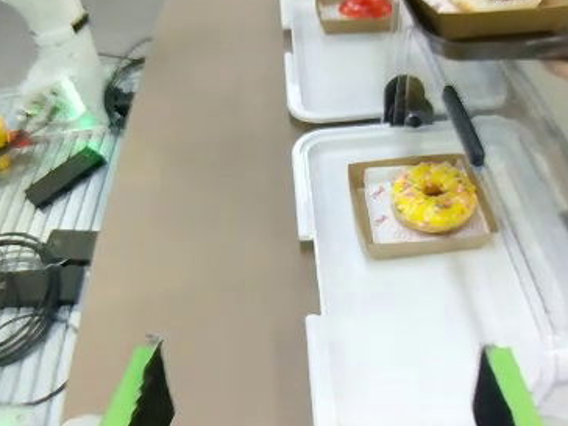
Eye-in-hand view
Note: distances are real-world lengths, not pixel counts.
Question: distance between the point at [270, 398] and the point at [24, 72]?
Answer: About 274.1 cm

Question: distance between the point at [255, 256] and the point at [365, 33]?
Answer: About 49.4 cm

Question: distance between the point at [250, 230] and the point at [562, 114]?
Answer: About 199.9 cm

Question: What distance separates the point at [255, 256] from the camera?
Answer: About 61.0 cm

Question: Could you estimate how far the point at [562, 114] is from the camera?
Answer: About 216.8 cm

